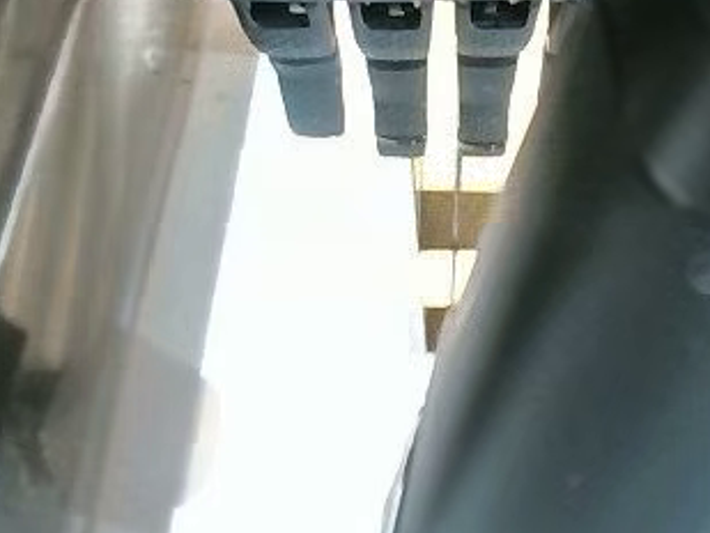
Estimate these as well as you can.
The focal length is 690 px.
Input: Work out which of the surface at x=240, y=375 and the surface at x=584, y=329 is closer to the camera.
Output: The surface at x=584, y=329 sits closer.
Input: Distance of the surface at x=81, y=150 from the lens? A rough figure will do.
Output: That's 12 cm.
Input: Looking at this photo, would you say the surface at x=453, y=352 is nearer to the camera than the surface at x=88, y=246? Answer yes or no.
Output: Yes.
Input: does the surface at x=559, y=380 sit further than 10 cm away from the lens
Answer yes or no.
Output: No.
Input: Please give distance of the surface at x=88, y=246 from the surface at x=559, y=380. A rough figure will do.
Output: Estimated: 9 cm.
